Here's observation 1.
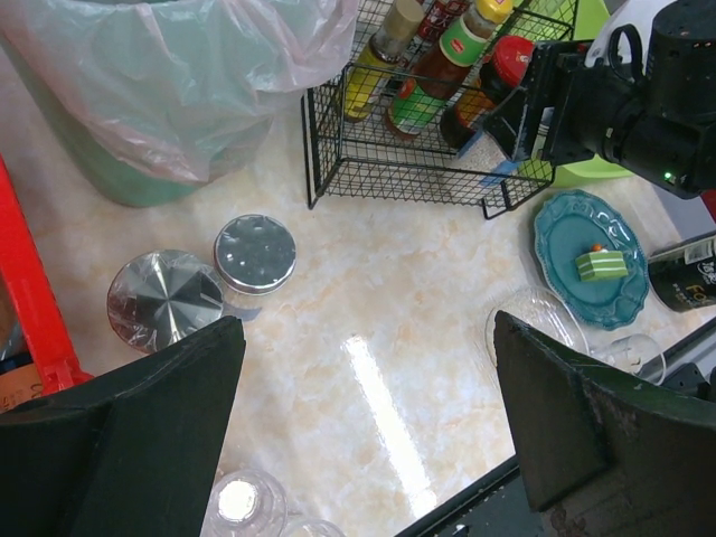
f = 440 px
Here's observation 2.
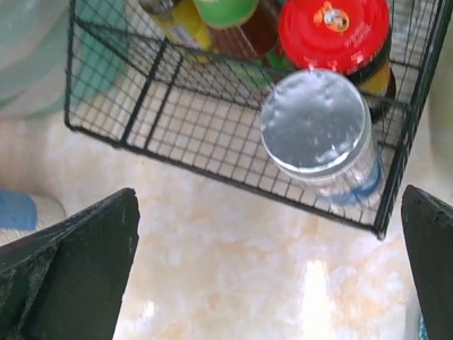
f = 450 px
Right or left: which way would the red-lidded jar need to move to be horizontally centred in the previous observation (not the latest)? left
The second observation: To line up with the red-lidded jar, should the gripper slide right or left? right
